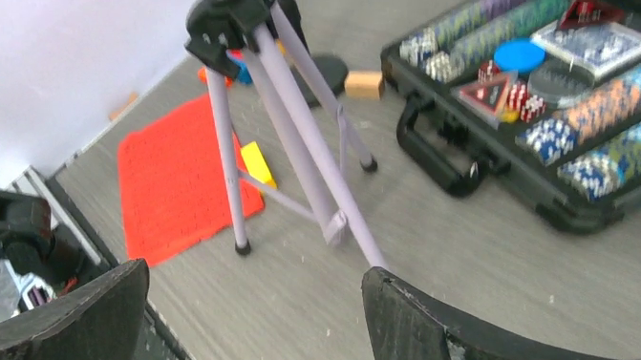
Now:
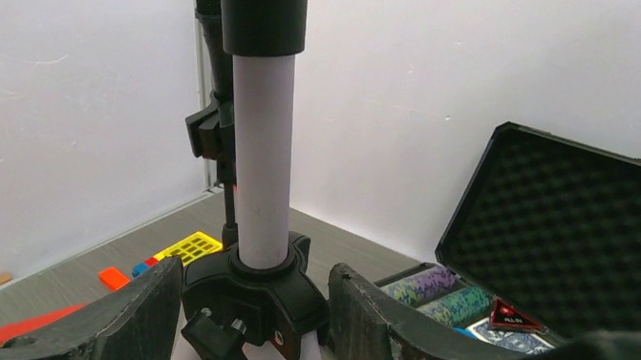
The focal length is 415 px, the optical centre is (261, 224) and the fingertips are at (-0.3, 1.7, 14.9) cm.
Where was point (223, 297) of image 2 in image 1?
[210, 23]
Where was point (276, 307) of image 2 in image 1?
[235, 20]
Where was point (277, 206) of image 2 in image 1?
out of view
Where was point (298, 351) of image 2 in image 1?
[256, 45]
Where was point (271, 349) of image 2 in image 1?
[246, 49]
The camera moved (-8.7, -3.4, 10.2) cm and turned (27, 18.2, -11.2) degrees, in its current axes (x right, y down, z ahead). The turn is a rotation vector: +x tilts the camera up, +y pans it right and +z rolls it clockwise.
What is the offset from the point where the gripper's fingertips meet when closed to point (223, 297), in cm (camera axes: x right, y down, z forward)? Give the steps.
Same point in image 1: (210, 23)
Lens distortion: small
Without the rotation = (210, 23) rotated by (-27, -18.2, 11.2) degrees = (100, 207)
Shift in x = 100 - 223 = -123 px
Pixels from centre = 100 - 261 = -161 px
Depth = (focal length * move right - pixels from centre * move ahead) / shift = (415 * (-8.7) - (-161) * 10.2) / (-123) = (-3610.5 - (-1642.2)) / (-123) = -1968.3 / (-123) = 16.0 cm
Right of the camera = (x - centre x) * depth / focal length = (223 - 261) * 16.0 / 415 = -1.5 cm
Down from the camera = (y - centre y) * depth / focal length = (297 - 224) * 16.0 / 415 = 2.8 cm
Offset = (right, down, depth) - fingertips = (-1.5, 2.8, 16.0) - (-0.3, 1.7, 14.9) = (-1.2, 1.1, 1.1) cm
Between the fingers? maybe
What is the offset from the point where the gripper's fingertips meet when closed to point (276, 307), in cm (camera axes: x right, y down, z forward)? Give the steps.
Same point in image 1: (235, 20)
Lens distortion: small
Without the rotation = (235, 20) rotated by (-27, -18.2, 11.2) degrees = (125, 211)
Shift in x = 125 - 276 = -151 px
Pixels from centre = 125 - 261 = -136 px
Depth = (focal length * move right - pixels from centre * move ahead) / shift = (415 * (-8.7) - (-136) * 10.2) / (-151) = (-3610.5 - (-1387.2)) / (-151) = -2223.3 / (-151) = 14.7 cm
Right of the camera = (x - centre x) * depth / focal length = (276 - 261) * 14.7 / 415 = 0.5 cm
Down from the camera = (y - centre y) * depth / focal length = (307 - 224) * 14.7 / 415 = 2.9 cm
Offset = (right, down, depth) - fingertips = (0.5, 2.9, 14.7) - (-0.3, 1.7, 14.9) = (0.8, 1.2, -0.2) cm
Between the fingers? yes
